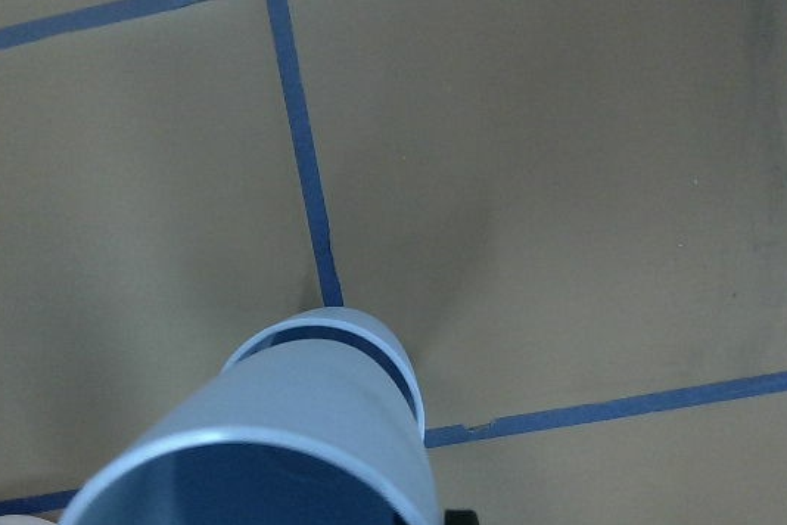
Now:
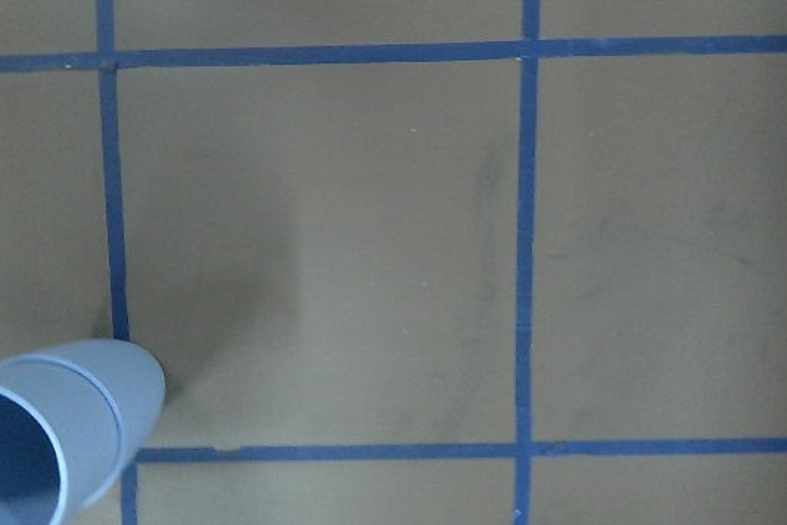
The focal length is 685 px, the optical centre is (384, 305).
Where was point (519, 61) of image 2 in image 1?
out of view
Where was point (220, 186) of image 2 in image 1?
[429, 104]
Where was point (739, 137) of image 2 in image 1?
out of view
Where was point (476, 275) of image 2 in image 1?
[762, 158]
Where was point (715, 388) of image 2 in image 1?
out of view
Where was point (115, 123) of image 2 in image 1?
[294, 49]
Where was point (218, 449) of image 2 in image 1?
[467, 426]
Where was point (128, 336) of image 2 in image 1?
[345, 305]
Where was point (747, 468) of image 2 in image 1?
out of view
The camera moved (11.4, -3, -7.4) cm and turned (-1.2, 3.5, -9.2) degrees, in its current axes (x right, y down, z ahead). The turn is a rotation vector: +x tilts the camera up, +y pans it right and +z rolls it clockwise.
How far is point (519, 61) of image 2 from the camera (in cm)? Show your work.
Match in image 1: out of view, so can't triangulate
Depth by eye ≈ 39.2 cm
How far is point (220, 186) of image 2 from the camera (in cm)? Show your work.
Match in image 1: (429, 104)
Lens distortion: small
Corrected for the turn = (429, 104) rotated by (1.2, -3.5, 9.2) degrees = (420, 96)
Disparity in x = 420 - 220 = 200 px
Pixels from centre = 420 - 384 = 36 px
Depth = (focal length * move right - pixels from centre * move ahead) / disparity = (685 * 11.4 - 36 * (-7.4)) / 200 = (7809 - (-266.4)) / 200 = 8075.4 / 200 = 40.4 cm
